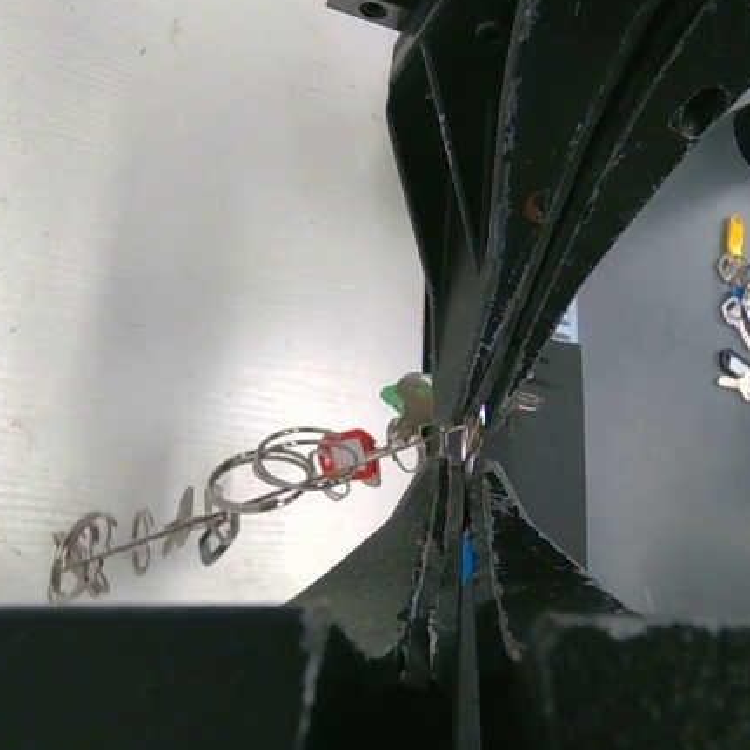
> left shift needed to align gripper with the red tag?
yes
> find the forward offset of the red tag from the fingertips along the tool axis
Use cm. Just the number.
16.3
